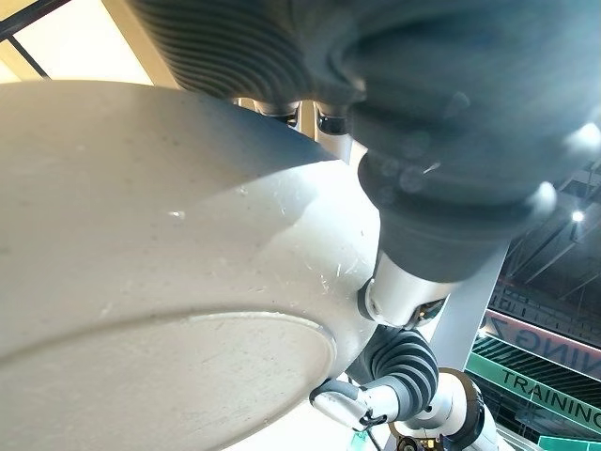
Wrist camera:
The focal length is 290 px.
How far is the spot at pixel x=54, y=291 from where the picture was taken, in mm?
I'd say 66 mm.
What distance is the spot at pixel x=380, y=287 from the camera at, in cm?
Close to 10.1 cm.
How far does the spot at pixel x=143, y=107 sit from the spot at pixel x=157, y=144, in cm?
roughly 0.9 cm
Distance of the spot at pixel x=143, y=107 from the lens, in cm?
Roughly 6.8 cm from the viewpoint.
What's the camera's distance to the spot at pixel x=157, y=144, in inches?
Its depth is about 2.7 in.
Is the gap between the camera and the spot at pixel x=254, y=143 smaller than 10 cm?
Yes.
